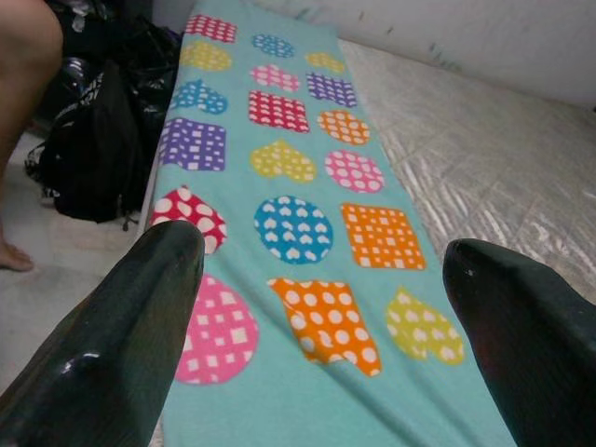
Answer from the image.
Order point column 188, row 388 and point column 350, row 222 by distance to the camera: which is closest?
Point column 188, row 388
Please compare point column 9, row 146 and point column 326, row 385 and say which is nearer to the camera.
Point column 326, row 385
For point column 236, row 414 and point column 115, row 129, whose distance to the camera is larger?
Point column 115, row 129
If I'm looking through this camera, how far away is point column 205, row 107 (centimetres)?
Roughly 73.4 centimeters
